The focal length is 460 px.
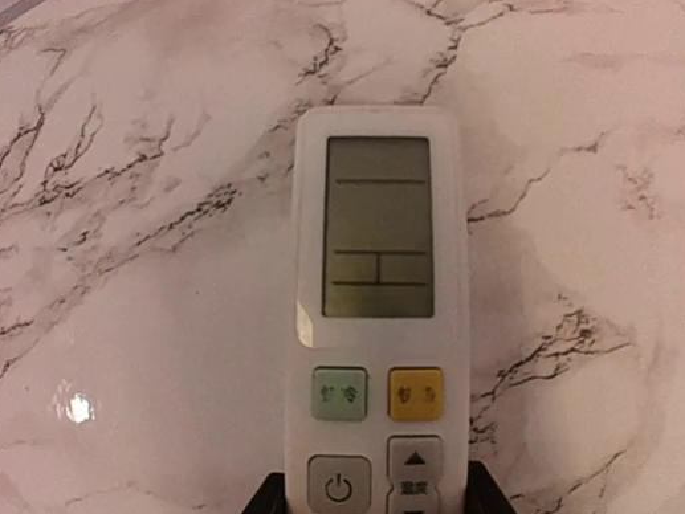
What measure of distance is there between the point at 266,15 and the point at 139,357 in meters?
0.106

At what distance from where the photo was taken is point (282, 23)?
0.410ft

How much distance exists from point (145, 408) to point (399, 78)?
0.362ft

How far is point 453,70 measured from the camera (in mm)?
116

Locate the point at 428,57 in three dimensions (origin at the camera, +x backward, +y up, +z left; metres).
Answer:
(-0.117, 0.055, -0.024)

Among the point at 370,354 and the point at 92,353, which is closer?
the point at 370,354

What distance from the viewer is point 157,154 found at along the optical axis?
0.121m

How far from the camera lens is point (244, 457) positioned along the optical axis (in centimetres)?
10.2

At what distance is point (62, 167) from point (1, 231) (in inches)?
1.26

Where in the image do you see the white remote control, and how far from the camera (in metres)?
(375, 343), 0.081 metres

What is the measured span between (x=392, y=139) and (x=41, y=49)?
147mm

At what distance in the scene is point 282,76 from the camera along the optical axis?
121mm

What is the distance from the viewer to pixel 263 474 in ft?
0.330

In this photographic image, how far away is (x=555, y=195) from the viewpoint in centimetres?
10.6

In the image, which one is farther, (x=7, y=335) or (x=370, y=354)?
(x=7, y=335)

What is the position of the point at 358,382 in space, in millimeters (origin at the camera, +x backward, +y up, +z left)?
(-80, -22, -3)

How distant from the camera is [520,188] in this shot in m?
0.107

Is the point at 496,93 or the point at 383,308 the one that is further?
the point at 496,93
